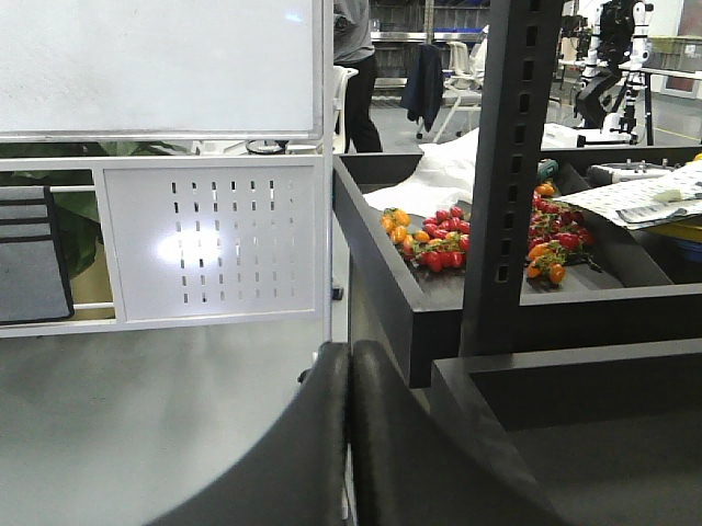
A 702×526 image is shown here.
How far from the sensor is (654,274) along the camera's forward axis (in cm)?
77.1

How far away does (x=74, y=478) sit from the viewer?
4.344 ft

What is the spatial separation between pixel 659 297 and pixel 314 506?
2.218ft

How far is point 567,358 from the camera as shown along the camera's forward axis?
1.683 feet

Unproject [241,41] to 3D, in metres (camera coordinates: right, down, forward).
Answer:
(-0.203, -0.390, 1.030)

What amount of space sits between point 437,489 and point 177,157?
1103mm

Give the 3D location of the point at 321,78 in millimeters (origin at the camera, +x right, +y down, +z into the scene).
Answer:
(-54, -332, 1071)

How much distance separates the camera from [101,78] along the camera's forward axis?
101.6 cm

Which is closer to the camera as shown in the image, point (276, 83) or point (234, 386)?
point (276, 83)

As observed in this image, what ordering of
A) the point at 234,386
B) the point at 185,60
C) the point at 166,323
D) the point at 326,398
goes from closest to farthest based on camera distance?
the point at 326,398, the point at 185,60, the point at 166,323, the point at 234,386

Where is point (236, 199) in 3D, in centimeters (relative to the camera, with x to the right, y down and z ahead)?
(-23.8, -9.9, 114.6)

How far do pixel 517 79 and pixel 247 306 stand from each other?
3.054ft

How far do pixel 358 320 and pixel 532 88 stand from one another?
806 millimetres

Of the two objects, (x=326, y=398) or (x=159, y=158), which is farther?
(x=159, y=158)

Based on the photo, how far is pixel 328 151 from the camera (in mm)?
1111

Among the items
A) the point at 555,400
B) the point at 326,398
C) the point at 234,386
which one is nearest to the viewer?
the point at 326,398

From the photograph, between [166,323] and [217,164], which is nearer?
[217,164]

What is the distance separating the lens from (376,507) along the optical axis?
64 millimetres

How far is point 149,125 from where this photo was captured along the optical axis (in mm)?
1061

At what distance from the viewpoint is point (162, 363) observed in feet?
5.841

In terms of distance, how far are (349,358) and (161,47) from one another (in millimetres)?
1047

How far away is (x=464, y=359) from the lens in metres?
0.508

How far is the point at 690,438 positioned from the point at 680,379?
55mm
